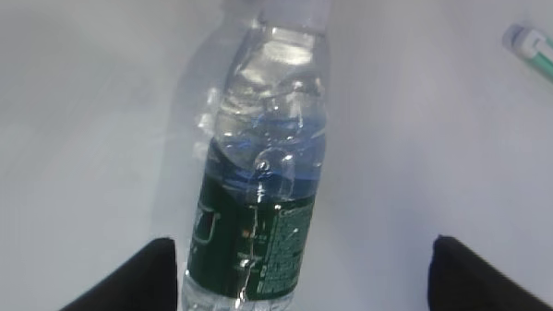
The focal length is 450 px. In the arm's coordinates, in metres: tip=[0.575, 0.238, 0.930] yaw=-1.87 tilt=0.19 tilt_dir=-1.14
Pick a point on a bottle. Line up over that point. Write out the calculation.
Bottle: pixel (265, 156)
Going straight down, the gripper lands at: (273, 169)
Offset right in the image ≈ -0.003 m
Offset up in the image ≈ 0.006 m
Image right, in the arm's axes = (cos(yaw), sin(yaw)) = (cos(-1.87), sin(-1.87)) = (-0.295, -0.956)
Image up, in the arm's axes = (-sin(yaw), cos(yaw)) = (0.956, -0.295)
Move = offset right × image right + offset up × image up = -0.003 × (-0.295, -0.956) + 0.006 × (0.956, -0.295) = (0.007, 0.001) m
Target = tip + move = (0.575, 0.238) + (0.007, 0.001) = (0.582, 0.239) m
Length of the move = √(0.007² + 0.001²) = 0.007 m
Lined up before moving (within 0.02 m)? 0.007 < 0.02, so yes
